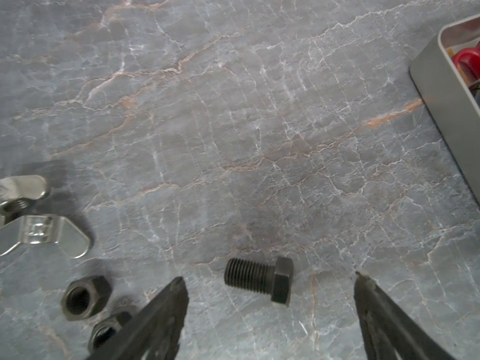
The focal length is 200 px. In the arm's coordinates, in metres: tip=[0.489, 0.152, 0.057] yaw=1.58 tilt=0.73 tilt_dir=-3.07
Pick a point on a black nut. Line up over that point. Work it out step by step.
Black nut: pixel (87, 294)
Going straight down, the gripper lands at: (270, 278)
Offset right in the picture ≈ -0.114 m
Offset up in the picture ≈ -0.010 m
Picture right, in the arm's axes = (cos(yaw), sin(yaw)) = (cos(1.58), sin(1.58)) = (-0.009, 1.000)
Picture up, in the arm's axes = (-sin(yaw), cos(yaw)) = (-1.000, -0.009)
Move = offset right × picture right + offset up × picture up = -0.114 × (-0.009, 1.000) + (-0.010) × (-1.000, -0.009) = (0.011, -0.114) m
Target = tip + move = (0.489, 0.152) + (0.011, -0.114) = (0.500, 0.038) m
Distance to move = √(0.011² + (-0.114)²) = 0.115 m
Lined up to begin with (within 0.02 m)? 0.115 ≥ 0.02, so no
